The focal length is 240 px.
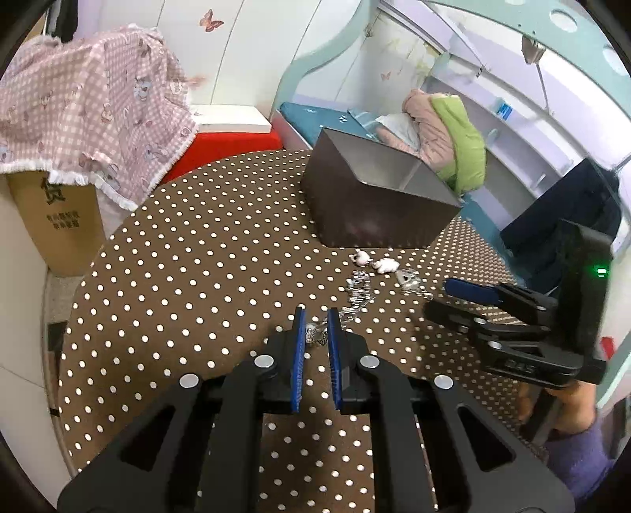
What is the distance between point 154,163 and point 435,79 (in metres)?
2.019

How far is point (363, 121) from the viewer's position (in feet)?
4.743

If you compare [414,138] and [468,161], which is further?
[414,138]

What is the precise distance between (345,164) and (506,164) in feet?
5.346

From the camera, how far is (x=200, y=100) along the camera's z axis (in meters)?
1.022

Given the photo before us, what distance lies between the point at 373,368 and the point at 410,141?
1449 millimetres

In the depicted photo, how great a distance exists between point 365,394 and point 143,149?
103.7 cm

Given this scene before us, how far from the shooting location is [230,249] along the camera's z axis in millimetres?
169

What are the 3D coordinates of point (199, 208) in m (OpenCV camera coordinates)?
(-0.096, -0.038, 0.183)

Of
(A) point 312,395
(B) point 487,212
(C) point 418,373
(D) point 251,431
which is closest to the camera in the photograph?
(D) point 251,431

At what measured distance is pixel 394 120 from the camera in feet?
4.165

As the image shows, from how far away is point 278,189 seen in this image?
0.234 m

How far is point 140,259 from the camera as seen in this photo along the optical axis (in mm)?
135

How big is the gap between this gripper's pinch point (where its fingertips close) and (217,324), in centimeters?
5.8

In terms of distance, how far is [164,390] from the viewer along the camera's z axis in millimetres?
95

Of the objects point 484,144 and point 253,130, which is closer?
point 253,130

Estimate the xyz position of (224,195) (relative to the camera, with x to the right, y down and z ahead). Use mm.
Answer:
(-81, -52, 202)

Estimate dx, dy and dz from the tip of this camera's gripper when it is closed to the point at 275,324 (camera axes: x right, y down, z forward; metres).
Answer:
(-0.025, 0.009, 0.016)

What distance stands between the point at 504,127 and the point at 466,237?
151.5cm

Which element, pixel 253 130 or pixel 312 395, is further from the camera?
pixel 253 130

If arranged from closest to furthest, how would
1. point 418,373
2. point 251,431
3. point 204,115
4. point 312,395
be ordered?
point 251,431 → point 312,395 → point 418,373 → point 204,115

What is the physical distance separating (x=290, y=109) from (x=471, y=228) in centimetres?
120.8

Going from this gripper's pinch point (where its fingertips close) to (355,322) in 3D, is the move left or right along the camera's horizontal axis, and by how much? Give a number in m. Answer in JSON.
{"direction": "right", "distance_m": 0.029}

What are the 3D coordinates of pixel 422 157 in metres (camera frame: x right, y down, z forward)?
(0.587, -0.530, 1.162)

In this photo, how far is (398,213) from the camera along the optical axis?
0.194 meters

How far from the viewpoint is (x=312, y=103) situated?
1353 millimetres

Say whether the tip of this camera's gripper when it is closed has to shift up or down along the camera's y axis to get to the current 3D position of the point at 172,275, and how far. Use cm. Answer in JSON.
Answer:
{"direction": "up", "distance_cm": 2.1}
